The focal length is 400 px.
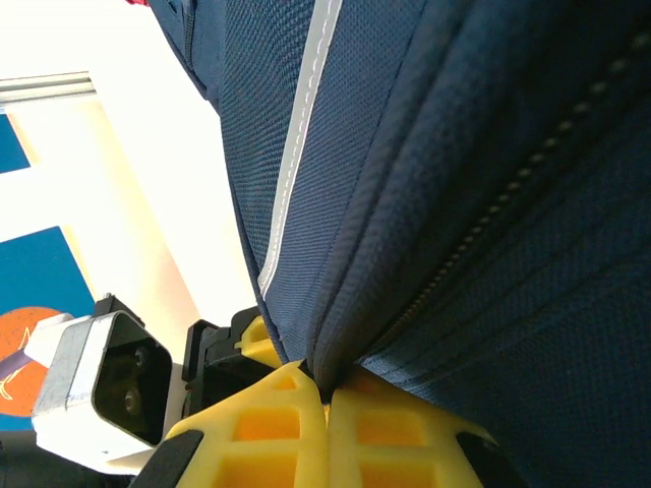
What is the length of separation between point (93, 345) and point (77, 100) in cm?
73.8

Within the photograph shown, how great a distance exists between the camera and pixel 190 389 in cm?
19.7

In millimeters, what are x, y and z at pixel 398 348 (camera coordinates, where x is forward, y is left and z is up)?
(83, -16, -22)

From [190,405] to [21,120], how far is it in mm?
714

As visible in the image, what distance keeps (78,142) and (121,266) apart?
235mm

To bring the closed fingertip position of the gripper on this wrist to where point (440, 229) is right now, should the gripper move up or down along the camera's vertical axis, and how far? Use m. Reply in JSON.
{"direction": "up", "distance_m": 0.036}

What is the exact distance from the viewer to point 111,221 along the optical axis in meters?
0.700

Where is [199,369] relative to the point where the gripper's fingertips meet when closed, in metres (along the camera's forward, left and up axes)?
(0.101, 0.061, -0.028)

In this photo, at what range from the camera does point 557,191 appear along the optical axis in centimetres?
5.2

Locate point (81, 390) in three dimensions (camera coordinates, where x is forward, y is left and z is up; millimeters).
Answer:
(135, 82, -51)

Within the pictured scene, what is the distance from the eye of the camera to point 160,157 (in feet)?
1.784

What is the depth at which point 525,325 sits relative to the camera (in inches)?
2.56

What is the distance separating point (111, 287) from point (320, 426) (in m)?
0.712

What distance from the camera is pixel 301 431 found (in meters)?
0.064

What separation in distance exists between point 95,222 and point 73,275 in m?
0.097

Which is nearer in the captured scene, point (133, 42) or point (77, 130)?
point (133, 42)

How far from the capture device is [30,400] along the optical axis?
0.586m

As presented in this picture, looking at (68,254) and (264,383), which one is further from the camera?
(68,254)

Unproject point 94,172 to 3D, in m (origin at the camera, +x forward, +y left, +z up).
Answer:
(0.704, 0.406, 0.125)

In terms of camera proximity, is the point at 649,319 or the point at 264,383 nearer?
the point at 649,319

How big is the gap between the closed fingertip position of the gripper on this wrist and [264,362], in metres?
0.105

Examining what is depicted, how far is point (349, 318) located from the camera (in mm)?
70

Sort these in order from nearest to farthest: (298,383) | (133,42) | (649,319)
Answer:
1. (649,319)
2. (298,383)
3. (133,42)

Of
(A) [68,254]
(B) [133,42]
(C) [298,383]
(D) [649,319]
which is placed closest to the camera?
(D) [649,319]

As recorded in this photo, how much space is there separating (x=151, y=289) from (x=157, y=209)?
155 millimetres

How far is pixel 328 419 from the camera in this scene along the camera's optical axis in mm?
68

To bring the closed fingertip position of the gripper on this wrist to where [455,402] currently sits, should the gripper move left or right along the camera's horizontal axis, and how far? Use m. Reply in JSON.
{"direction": "right", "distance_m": 0.027}
